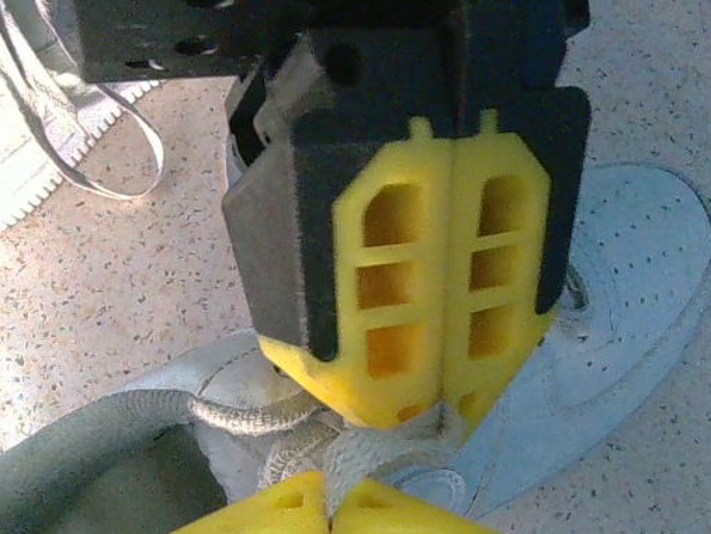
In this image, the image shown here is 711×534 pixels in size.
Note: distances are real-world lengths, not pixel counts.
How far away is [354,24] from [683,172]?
23.0 cm

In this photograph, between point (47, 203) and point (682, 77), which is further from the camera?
point (682, 77)

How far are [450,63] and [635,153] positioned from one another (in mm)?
216

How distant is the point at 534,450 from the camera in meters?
0.177

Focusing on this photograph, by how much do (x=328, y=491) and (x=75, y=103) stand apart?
0.220 m

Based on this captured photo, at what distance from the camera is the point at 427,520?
72 mm

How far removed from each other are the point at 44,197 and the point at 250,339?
176 millimetres

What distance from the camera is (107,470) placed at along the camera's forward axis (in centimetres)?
15.6

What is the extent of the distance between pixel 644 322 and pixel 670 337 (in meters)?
0.018

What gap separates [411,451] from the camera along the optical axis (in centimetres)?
9.0

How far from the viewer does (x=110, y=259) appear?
0.246 metres

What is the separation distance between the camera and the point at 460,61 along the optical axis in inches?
3.23

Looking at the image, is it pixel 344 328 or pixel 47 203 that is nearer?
pixel 344 328

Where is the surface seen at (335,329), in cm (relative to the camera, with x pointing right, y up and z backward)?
(-0.3, -1.0, -8.5)

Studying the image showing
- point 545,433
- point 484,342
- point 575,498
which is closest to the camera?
point 484,342

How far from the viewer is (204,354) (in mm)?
132

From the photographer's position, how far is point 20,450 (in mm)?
129

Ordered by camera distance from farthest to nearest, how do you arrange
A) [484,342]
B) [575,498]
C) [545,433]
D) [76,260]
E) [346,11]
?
[76,260], [575,498], [545,433], [484,342], [346,11]

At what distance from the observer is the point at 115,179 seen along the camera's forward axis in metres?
0.260

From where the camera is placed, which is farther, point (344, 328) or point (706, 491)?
point (706, 491)

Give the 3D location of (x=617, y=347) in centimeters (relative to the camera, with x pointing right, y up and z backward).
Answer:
(8.2, -2.6, -17.6)

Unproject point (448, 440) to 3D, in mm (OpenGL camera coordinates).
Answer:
(17, -31, -98)

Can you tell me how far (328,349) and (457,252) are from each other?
26 mm
